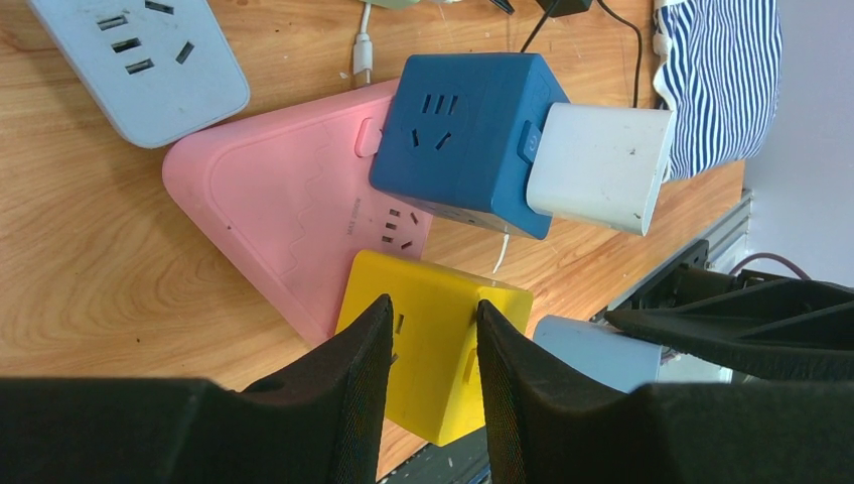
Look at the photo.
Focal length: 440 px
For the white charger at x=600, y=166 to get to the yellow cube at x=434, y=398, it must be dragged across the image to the left.
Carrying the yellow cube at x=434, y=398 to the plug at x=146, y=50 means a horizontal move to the left in the frame.
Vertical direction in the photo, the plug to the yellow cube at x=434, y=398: down.
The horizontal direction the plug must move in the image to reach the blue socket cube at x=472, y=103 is right.
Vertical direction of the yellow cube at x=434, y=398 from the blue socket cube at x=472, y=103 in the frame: down
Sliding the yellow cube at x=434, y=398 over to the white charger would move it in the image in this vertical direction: up.
